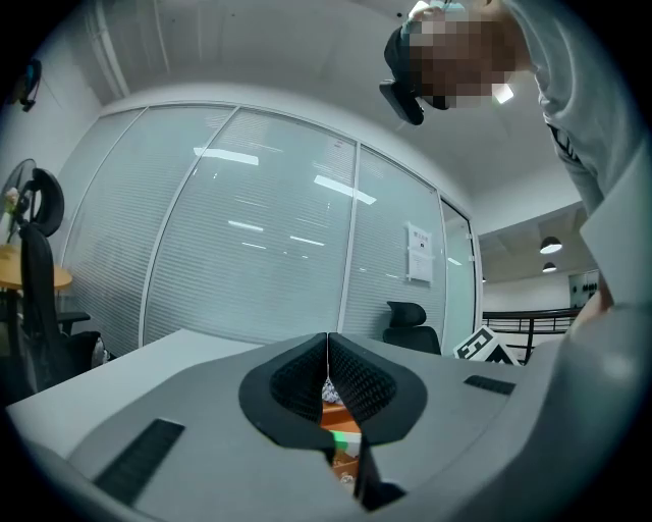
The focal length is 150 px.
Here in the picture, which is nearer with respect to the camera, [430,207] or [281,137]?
[281,137]

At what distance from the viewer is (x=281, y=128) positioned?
1027 millimetres

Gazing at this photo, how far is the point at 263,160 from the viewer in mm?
924

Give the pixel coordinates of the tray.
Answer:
[341, 416]

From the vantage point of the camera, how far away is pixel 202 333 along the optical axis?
0.637m

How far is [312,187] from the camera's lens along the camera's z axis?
100.8 centimetres

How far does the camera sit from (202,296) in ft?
2.225

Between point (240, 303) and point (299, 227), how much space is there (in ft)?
1.791

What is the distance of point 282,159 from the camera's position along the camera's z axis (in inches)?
38.34

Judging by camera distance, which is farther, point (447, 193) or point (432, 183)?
point (447, 193)

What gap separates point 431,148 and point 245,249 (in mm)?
2989

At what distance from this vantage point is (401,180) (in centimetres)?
138.0

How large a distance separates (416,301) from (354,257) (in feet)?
2.235

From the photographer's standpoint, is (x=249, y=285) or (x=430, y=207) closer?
(x=249, y=285)

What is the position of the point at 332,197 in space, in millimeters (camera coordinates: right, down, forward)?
(42, -441, 1046)

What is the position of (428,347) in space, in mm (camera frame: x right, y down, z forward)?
(725, 627, 893)

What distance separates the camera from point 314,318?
853 millimetres

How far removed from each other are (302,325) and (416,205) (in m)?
1.492
